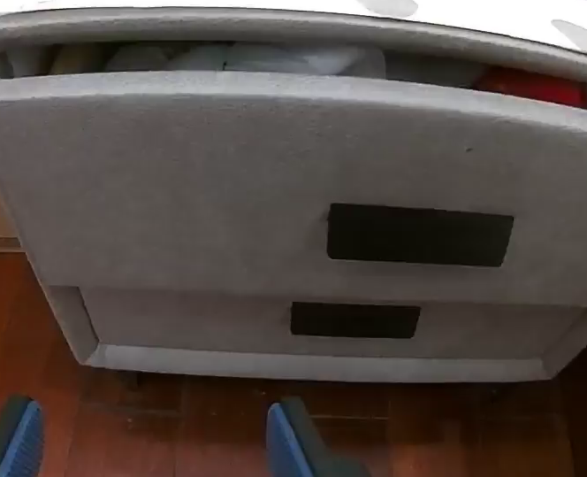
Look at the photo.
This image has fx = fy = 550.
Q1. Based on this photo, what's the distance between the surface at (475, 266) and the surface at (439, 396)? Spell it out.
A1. thirty-three centimetres

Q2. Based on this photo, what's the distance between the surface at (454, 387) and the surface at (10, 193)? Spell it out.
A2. fifty-two centimetres

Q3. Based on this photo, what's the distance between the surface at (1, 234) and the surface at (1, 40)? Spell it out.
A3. forty-eight centimetres

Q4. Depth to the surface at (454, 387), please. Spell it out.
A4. sixty centimetres

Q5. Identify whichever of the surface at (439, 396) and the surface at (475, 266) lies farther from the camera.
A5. the surface at (439, 396)

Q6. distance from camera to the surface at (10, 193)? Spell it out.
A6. twenty-five centimetres

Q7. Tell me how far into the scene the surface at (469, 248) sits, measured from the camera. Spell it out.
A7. twenty-nine centimetres

